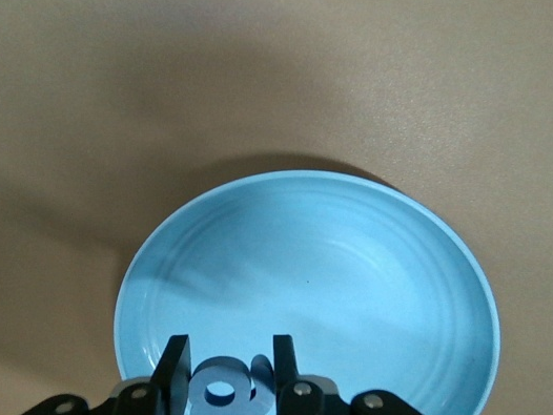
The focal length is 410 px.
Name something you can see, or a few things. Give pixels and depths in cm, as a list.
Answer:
- small blue letter [225, 390]: 15.7 cm

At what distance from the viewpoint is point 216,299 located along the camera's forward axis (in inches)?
8.82

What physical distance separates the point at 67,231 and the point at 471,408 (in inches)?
9.28

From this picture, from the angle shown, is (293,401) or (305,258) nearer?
(293,401)

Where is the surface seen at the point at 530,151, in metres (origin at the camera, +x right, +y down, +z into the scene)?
(0.123, -0.027, 0.201)

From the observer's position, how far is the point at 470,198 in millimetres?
209

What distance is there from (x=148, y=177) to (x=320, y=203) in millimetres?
90

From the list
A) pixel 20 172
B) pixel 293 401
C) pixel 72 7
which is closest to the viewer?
pixel 293 401

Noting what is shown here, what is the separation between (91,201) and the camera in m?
0.216

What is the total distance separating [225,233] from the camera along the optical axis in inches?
8.29

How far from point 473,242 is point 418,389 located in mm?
88

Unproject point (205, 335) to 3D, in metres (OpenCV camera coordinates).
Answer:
(-0.041, 0.073, 0.230)

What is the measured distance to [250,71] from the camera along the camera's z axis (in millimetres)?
195

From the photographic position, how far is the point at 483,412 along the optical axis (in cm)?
24.5

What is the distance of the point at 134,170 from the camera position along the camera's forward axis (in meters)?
0.210

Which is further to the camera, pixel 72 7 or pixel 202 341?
pixel 202 341

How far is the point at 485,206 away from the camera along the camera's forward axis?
0.688ft

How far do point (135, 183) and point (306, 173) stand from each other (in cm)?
9.3
